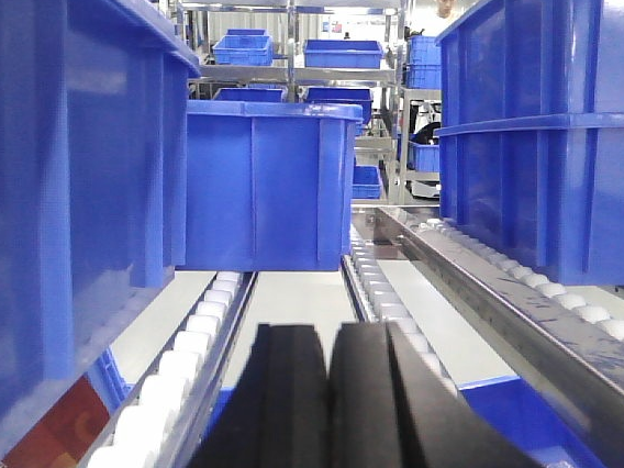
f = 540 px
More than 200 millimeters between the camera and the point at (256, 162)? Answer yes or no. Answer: Yes
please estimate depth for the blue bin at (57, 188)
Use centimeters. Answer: Roughly 21.2 centimeters
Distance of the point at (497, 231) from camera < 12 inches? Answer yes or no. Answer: No
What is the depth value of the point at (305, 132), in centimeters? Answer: Roughly 53.5 centimeters
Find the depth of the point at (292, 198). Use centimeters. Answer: Roughly 55.2 centimeters
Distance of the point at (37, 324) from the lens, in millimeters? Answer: Roughly 223 millimeters
